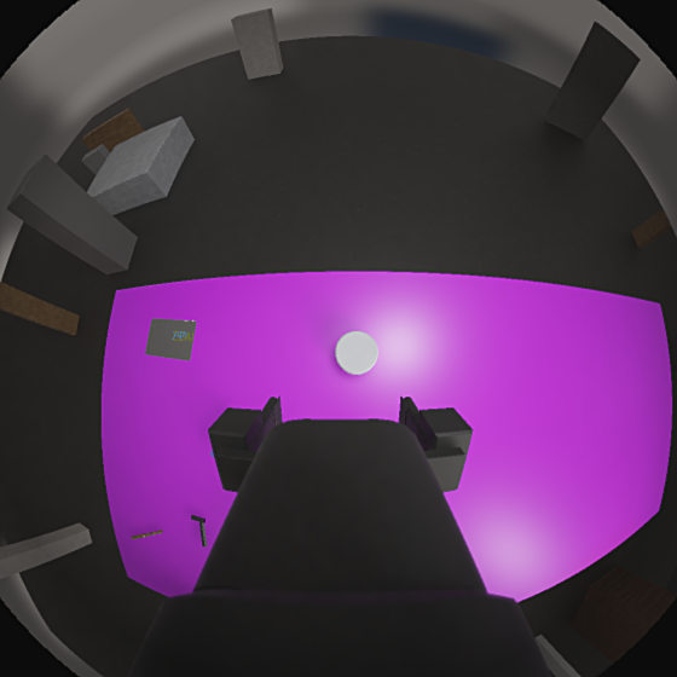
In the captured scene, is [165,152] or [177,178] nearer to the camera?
[165,152]

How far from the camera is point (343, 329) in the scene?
30.7 centimetres

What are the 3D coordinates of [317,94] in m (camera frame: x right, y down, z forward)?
(-0.160, -1.847, 1.406)

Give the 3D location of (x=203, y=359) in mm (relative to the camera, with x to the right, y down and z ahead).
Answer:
(-171, 27, 306)

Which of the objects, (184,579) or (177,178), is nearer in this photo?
(184,579)

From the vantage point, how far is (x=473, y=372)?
0.290 metres

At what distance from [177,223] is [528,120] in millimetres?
2949

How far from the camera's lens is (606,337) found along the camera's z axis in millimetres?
289

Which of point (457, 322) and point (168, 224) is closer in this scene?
point (457, 322)

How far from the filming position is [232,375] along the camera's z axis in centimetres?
30.0

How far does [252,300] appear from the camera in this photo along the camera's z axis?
0.320 metres

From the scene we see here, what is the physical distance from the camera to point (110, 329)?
0.322 m

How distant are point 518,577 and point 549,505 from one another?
128mm

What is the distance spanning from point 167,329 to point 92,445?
1399 millimetres

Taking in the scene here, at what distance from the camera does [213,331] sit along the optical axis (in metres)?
0.313

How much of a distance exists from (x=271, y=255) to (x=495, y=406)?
104.0 centimetres

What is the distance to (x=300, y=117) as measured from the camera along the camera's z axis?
1328 mm
